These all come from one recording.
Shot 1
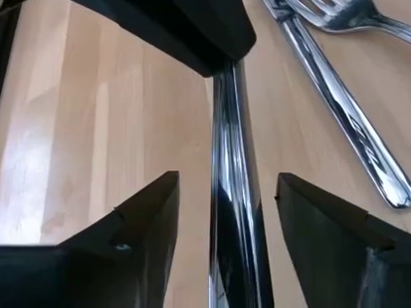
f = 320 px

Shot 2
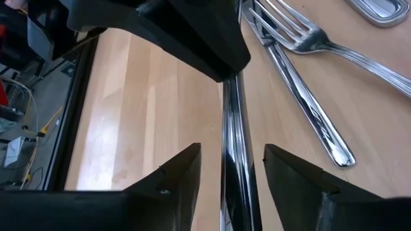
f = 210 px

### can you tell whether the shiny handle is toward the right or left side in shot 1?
right

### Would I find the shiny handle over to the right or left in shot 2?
right

